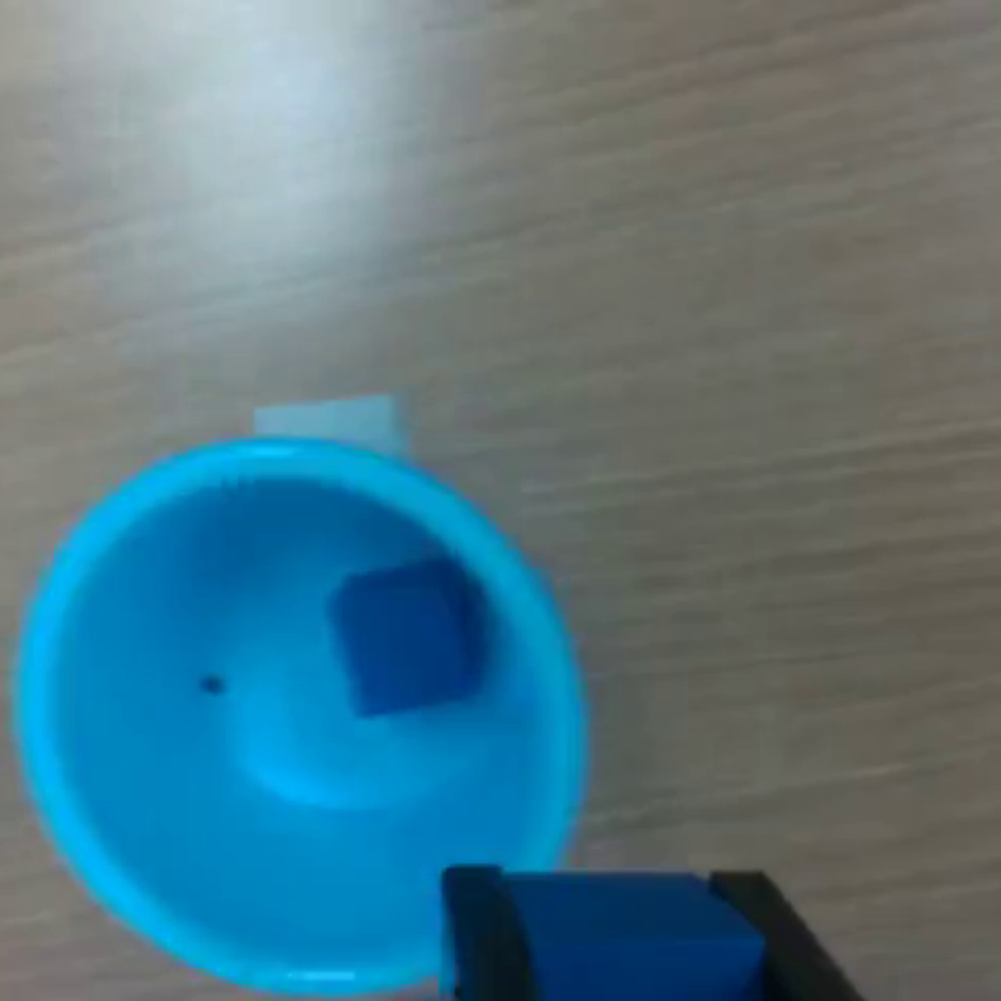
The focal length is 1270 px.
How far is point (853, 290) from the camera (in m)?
0.269
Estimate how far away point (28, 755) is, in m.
0.235
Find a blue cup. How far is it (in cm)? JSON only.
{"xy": [267, 828], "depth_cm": 28.0}
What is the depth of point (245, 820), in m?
0.280
